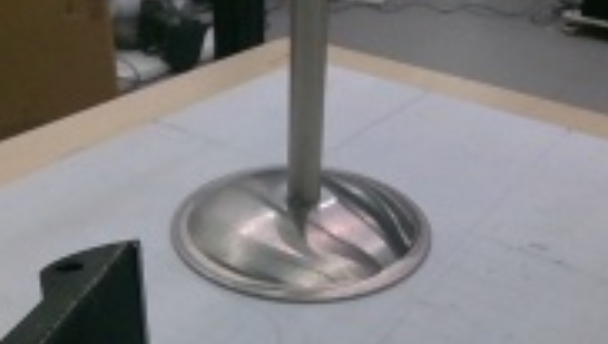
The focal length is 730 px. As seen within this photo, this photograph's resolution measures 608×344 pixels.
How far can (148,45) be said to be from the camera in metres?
2.51

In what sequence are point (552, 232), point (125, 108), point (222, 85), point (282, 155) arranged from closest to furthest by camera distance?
point (552, 232)
point (282, 155)
point (125, 108)
point (222, 85)

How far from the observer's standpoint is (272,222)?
1.355ft

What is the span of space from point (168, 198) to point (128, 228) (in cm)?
3.9

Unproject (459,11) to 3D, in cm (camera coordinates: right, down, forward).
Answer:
(75.1, -76.3, 354.8)

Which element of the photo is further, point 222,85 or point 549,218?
point 222,85

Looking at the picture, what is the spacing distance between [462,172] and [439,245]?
10.2 centimetres

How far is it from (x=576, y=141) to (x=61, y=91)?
64.75 inches

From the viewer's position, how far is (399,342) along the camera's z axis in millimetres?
333

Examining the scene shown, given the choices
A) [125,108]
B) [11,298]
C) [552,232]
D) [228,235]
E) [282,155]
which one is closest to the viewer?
[11,298]

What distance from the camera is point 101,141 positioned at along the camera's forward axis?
0.52 meters

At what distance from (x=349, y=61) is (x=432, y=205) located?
318 millimetres

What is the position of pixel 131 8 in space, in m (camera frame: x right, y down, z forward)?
(-0.573, -0.541, 2.515)

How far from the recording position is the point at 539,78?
9.020ft

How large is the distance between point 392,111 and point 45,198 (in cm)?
27.7

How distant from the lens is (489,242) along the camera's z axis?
41.6 centimetres

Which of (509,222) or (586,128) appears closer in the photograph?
(509,222)

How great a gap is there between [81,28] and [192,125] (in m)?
1.50

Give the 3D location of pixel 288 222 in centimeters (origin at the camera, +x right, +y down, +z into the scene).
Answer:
(-0.8, 2.9, 41.3)

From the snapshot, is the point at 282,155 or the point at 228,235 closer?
the point at 228,235

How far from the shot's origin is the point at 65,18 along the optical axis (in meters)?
1.90

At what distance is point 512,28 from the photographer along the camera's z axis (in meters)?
3.32

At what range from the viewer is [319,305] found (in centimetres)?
35.7
